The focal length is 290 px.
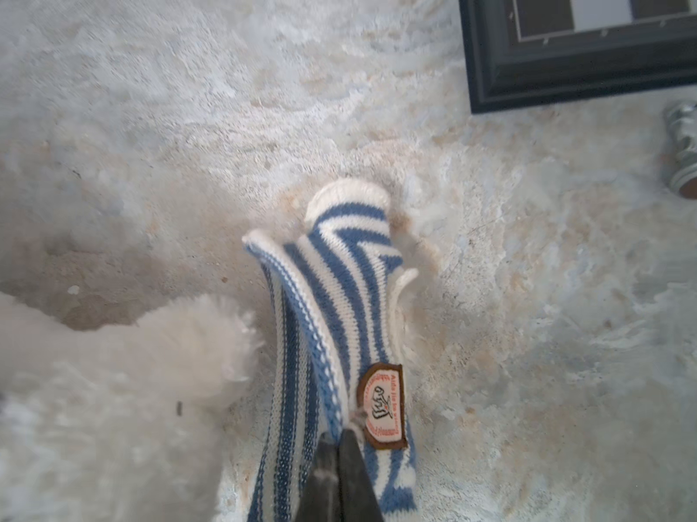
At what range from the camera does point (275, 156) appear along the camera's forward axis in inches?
8.34

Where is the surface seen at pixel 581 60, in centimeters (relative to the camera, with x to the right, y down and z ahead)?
(12.6, -10.1, 17.6)

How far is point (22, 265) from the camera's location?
0.693 feet

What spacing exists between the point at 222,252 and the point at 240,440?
0.119 metres

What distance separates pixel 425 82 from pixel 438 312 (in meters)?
0.148

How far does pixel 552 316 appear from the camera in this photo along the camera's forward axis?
0.185 meters

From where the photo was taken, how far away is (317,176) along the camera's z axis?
20.8cm

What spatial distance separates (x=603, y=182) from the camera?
7.74 inches

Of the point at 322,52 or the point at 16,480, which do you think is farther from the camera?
the point at 322,52

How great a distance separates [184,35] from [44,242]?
0.185m

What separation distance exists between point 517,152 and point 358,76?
4.66 inches

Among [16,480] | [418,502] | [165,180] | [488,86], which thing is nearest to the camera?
[16,480]

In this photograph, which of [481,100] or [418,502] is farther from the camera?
[481,100]

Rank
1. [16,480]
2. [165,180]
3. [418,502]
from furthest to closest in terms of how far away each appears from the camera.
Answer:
[165,180] > [418,502] > [16,480]

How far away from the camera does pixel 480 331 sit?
186 mm

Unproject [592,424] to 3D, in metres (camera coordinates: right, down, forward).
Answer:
(0.142, 0.090, 0.175)

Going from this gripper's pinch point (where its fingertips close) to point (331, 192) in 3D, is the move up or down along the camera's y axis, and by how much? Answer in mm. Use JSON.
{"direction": "up", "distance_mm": 97}

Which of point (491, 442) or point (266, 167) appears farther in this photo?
point (266, 167)

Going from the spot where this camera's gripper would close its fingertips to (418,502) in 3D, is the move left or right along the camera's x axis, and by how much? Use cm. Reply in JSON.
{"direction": "right", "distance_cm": 4.9}

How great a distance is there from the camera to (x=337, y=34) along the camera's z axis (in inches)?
8.81

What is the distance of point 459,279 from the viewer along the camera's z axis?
192 millimetres

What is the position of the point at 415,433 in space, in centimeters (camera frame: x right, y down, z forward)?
(4.1, 10.0, 17.8)

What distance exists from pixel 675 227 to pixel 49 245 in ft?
1.395

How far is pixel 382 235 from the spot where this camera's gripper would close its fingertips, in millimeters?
121

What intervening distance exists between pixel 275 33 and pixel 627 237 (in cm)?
27.0

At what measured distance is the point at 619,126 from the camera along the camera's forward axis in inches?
7.93

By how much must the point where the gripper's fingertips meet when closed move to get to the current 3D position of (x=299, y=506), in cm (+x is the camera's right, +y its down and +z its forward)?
(-0.4, -0.6, -3.0)
